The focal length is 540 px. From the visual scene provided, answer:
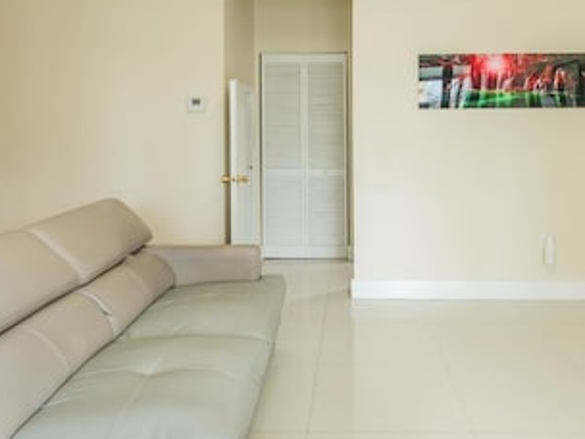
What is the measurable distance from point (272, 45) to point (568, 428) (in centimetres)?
427

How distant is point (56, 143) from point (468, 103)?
3243 millimetres

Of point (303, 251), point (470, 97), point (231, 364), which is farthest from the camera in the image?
point (303, 251)

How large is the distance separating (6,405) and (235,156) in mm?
2738

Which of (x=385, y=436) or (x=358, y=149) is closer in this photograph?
(x=385, y=436)

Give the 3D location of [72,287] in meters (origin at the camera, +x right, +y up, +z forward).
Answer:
(-0.88, -0.26, 2.35)

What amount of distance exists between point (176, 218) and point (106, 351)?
87.7 inches

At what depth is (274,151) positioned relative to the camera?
554cm

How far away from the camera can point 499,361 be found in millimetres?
3004

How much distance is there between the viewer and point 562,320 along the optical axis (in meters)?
3.60

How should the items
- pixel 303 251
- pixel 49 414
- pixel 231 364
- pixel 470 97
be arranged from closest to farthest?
1. pixel 49 414
2. pixel 231 364
3. pixel 470 97
4. pixel 303 251

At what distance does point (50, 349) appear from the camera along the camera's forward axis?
77.2 inches

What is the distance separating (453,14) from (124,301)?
307 cm

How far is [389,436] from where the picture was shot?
2.32m

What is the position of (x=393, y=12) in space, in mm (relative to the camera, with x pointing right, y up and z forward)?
(790, 1614, 3951)

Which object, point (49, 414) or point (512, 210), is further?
point (512, 210)

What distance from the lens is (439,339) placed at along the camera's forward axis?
3.35 meters

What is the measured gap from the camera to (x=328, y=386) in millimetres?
2790

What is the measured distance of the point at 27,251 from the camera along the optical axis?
214cm

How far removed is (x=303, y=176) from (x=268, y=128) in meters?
0.61

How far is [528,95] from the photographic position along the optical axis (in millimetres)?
3866

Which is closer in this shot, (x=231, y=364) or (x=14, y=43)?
(x=231, y=364)

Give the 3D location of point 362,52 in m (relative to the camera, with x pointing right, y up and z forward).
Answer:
(0.56, 1.31, 4.03)
